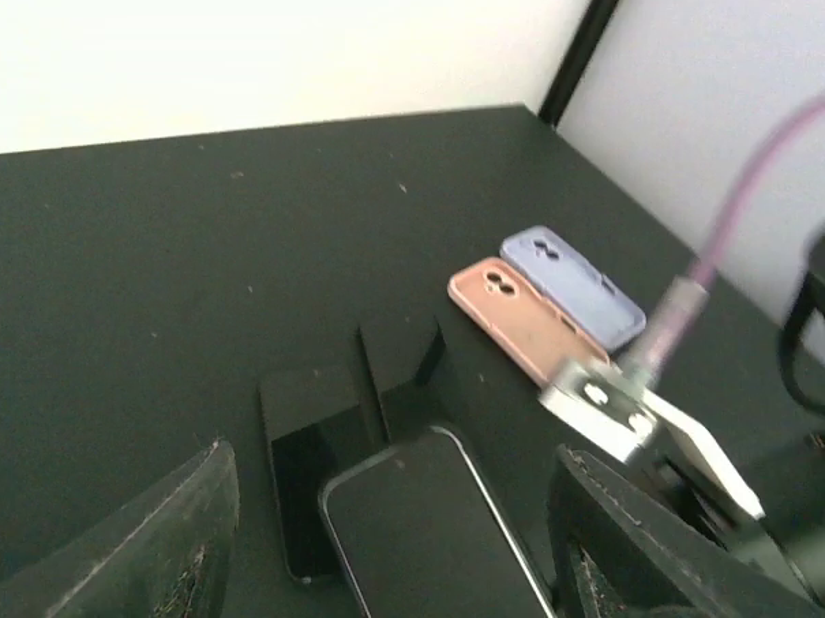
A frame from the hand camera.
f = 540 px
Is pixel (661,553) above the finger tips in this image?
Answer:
No.
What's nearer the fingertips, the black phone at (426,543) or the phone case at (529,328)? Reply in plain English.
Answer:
That would be the black phone.
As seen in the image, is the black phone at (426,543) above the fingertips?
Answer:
No.
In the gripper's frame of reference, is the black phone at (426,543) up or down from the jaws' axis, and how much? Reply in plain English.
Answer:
It's 11.9 cm down.
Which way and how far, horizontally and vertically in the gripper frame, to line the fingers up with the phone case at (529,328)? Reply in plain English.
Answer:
You'd move 12.2 cm right and 16.8 cm down.
